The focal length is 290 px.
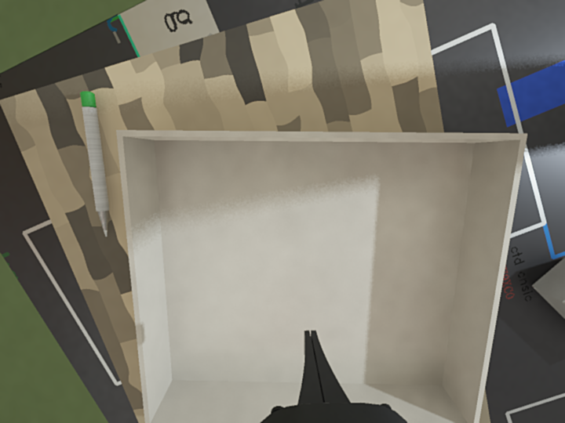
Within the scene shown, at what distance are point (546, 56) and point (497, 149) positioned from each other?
8.8cm

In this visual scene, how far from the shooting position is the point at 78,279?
0.823 ft

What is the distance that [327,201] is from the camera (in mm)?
232

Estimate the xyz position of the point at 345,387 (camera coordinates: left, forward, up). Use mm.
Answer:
(-57, 259, -160)

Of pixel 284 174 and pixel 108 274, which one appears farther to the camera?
pixel 108 274

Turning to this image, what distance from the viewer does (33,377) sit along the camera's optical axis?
1.133 metres

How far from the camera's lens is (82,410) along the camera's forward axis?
45.67 inches

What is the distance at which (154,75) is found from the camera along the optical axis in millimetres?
218

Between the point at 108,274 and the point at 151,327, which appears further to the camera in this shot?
the point at 108,274

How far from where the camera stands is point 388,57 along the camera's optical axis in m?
0.213

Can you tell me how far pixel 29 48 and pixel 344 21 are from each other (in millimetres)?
1156

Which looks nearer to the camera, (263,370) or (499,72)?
(499,72)

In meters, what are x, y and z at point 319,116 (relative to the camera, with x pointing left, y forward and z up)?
(-0.029, 0.222, 0.074)

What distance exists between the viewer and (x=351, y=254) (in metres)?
0.240

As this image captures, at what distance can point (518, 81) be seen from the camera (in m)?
0.216

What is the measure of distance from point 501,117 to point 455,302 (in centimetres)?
15.4

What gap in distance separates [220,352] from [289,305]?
0.077 metres
